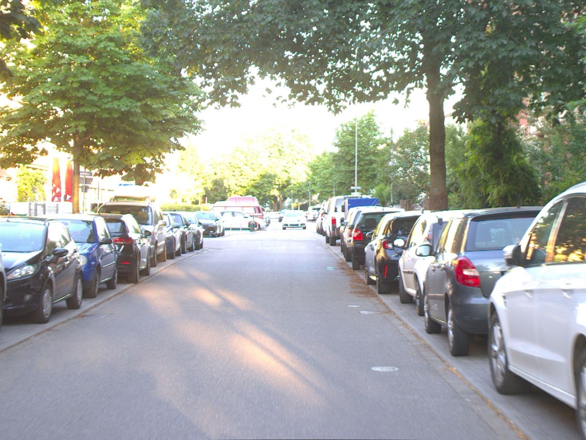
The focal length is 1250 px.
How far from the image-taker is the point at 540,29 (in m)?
22.6

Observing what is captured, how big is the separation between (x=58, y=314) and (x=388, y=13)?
33.6 ft

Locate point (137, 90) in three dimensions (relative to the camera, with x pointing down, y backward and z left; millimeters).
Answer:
(-3382, -33155, 4092)

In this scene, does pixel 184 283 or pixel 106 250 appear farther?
pixel 184 283

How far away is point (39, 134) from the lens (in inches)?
1347

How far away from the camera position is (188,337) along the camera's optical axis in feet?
50.4

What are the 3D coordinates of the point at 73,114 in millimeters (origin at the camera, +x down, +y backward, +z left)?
(-2812, -33786, 5894)

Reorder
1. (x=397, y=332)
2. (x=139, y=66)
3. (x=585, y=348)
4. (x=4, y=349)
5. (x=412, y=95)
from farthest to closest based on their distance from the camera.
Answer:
(x=139, y=66), (x=412, y=95), (x=397, y=332), (x=4, y=349), (x=585, y=348)

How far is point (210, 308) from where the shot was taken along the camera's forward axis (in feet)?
65.2

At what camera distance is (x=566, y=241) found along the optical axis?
834 cm

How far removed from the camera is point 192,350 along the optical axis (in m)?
13.8

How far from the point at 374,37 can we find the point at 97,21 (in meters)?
11.0

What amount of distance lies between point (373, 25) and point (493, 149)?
25.6 feet

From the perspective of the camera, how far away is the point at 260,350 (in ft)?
45.2

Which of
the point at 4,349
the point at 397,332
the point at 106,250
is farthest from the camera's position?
the point at 106,250

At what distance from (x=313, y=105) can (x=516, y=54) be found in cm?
839

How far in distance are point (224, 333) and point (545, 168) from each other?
72.8ft

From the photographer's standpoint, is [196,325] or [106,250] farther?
[106,250]

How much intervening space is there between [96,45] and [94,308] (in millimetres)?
13467

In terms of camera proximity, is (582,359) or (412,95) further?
(412,95)

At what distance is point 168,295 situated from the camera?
2306 centimetres

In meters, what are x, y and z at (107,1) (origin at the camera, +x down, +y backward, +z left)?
(-5.80, -33.61, 4.96)

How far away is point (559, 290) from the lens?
322 inches
